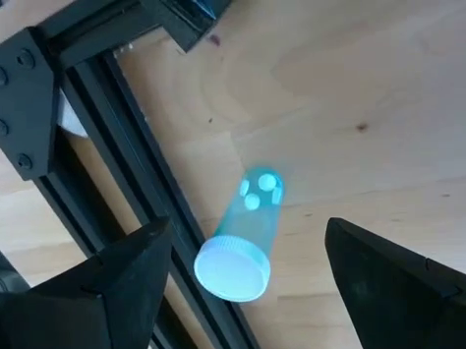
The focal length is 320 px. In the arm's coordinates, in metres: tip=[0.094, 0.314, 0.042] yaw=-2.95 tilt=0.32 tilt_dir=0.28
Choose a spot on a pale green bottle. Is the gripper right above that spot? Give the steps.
Pale green bottle: pixel (243, 241)
Spot straight below the gripper: (251, 233)
Gap right in the picture ≈ -0.002 m
Gap up in the picture ≈ -0.002 m
Picture right, in the arm's axes = (cos(yaw), sin(yaw)) = (cos(-2.95), sin(-2.95)) = (-0.982, -0.190)
Picture up, in the arm's axes = (-sin(yaw), cos(yaw)) = (0.190, -0.982)
Move = gap right * picture right + gap up * picture up = -0.002 * (-0.982, -0.190) + (-0.002) * (0.190, -0.982) = (0.002, 0.002) m
New position = tip + move = (0.094, 0.314) + (0.002, 0.002) = (0.096, 0.316) m
Distance to move = sqrt(0.002^2 + 0.002^2) = 0.003 m
Lined up (within 0.02 m)? 0.003 < 0.02, so yes
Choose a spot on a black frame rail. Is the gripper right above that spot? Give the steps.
Black frame rail: pixel (141, 177)
Spot straight below the gripper: (251, 233)
Gap right in the picture ≈ -0.064 m
Gap up in the picture ≈ 0.001 m
Picture right, in the arm's axes = (cos(yaw), sin(yaw)) = (cos(-2.95), sin(-2.95)) = (-0.982, -0.190)
Picture up, in the arm's axes = (-sin(yaw), cos(yaw)) = (0.190, -0.982)
Move = gap right * picture right + gap up * picture up = -0.064 * (-0.982, -0.190) + 0.001 * (0.190, -0.982) = (0.063, 0.011) m
New position = tip + move = (0.094, 0.314) + (0.063, 0.011) = (0.157, 0.325) m
Distance to move = sqrt(0.063^2 + 0.011^2) = 0.064 m
Lined up (within 0.02 m)? 0.064 >= 0.02, so no
